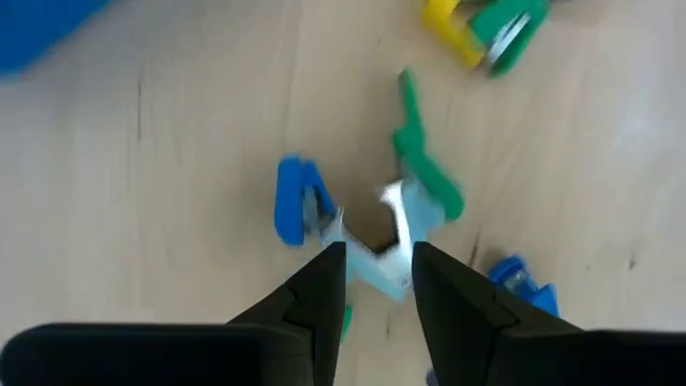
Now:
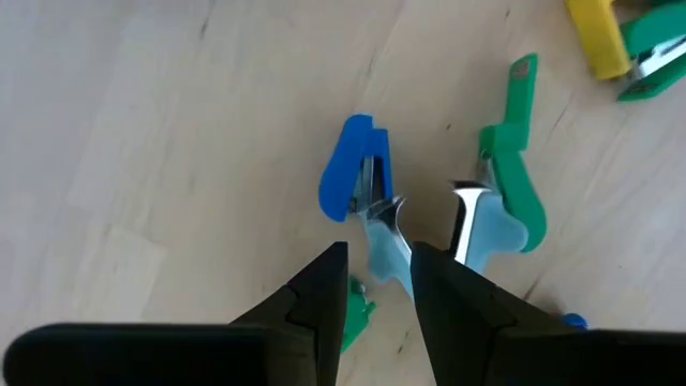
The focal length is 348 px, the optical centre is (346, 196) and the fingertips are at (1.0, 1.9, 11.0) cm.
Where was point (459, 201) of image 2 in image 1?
[387, 202]
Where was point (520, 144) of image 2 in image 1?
[422, 138]
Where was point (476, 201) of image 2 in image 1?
[400, 194]
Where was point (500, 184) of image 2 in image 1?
[417, 175]
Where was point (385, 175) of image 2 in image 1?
[324, 197]
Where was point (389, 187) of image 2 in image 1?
[330, 205]
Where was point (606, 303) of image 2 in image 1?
[537, 237]
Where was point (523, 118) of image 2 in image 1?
[417, 119]
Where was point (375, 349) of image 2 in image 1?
[364, 331]
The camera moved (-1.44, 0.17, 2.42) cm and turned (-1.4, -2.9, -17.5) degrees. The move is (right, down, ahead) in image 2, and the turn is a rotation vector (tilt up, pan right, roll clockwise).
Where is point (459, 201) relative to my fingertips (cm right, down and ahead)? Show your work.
Match in image 1: (387, 202)
Lens distortion: small
Without the rotation = (387, 202) rotated by (1.4, 2.9, 17.5) degrees = (402, 208)
Disparity in x = 402 - 459 = -57 px
Pixels from centre = 402 - 346 = 56 px
Depth = (focal length * move right - pixels from centre * move ahead) / disparity = (348 * (-1.44) - 56 * 2.42) / (-57) = (-501.12 - 135.52) / (-57) = -636.64 / (-57) = 11.2 cm
Right of the camera = (x - centre x) * depth / focal length = (459 - 346) * 11.2 / 348 = 3.6 cm
Down from the camera = (y - centre y) * depth / focal length = (201 - 196) * 11.2 / 348 = 0.2 cm
Offset = (right, down, depth) - fingertips = (3.6, 0.2, 11.2) - (1.0, 1.9, 11.0) = (2.6, -1.7, 0.2) cm
Is that point where the fingertips would close? maybe
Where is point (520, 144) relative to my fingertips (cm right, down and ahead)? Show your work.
Match in image 1: (422, 138)
Lens distortion: small
Without the rotation = (422, 138) rotated by (1.4, 2.9, 17.5) degrees = (456, 157)
Disparity in x = 456 - 520 = -64 px
Pixels from centre = 456 - 346 = 110 px
Depth = (focal length * move right - pixels from centre * move ahead) / disparity = (348 * (-1.44) - 110 * 2.42) / (-64) = (-501.12 - 266.2) / (-64) = -767.32 / (-64) = 12.0 cm
Right of the camera = (x - centre x) * depth / focal length = (520 - 346) * 12.0 / 348 = 6.0 cm
Down from the camera = (y - centre y) * depth / focal length = (144 - 196) * 12.0 / 348 = -1.8 cm
Offset = (right, down, depth) - fingertips = (6.0, -1.8, 12.0) - (1.0, 1.9, 11.0) = (5.0, -3.7, 1.0) cm
Is that point where the fingertips would close? no
